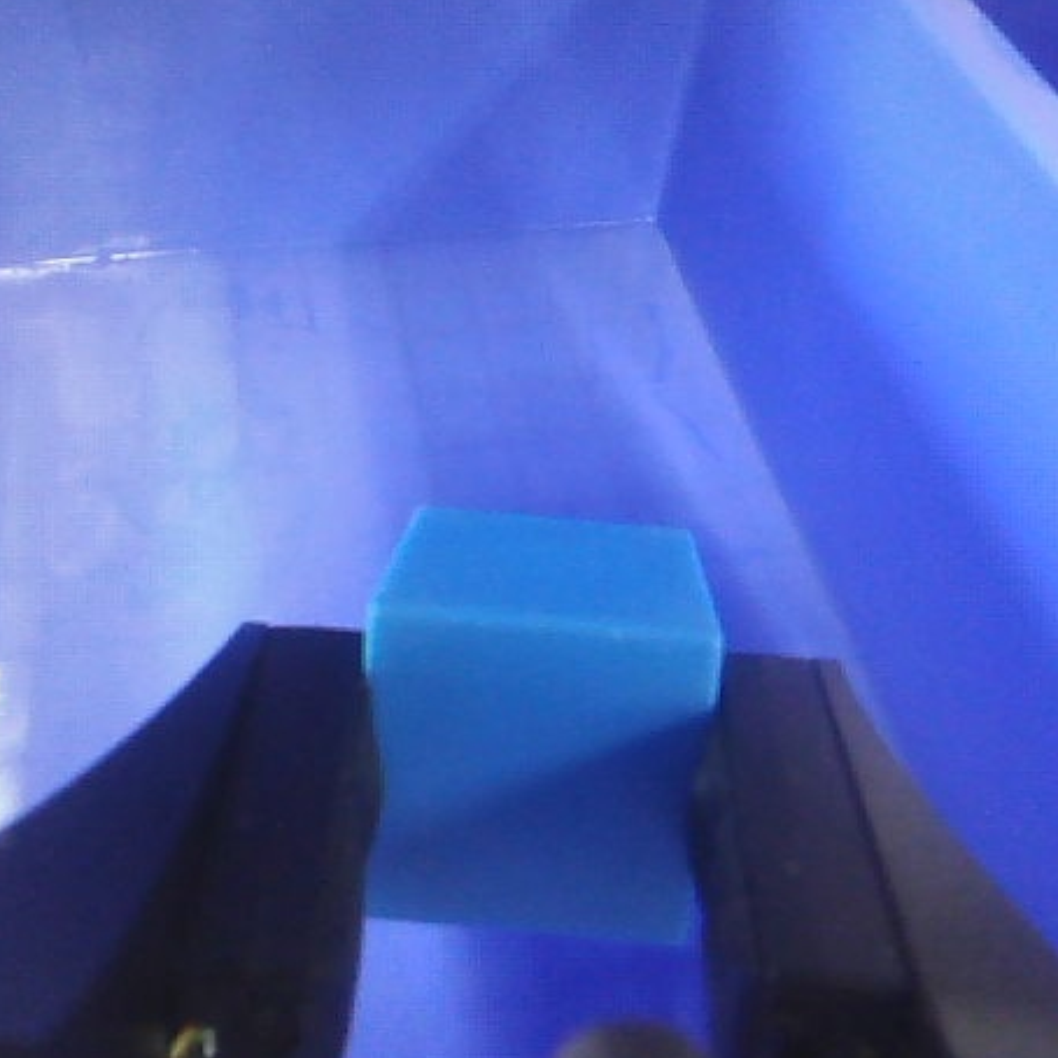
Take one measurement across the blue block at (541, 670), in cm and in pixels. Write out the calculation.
Real size: about 4.1 cm
Endpoints: (519, 926), (554, 520)
Size in the image = sqrt((554 - 519)^2 + (926 - 520)^2) = 408 px
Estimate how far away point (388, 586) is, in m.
0.107
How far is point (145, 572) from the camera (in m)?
0.367
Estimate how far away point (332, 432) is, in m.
0.412
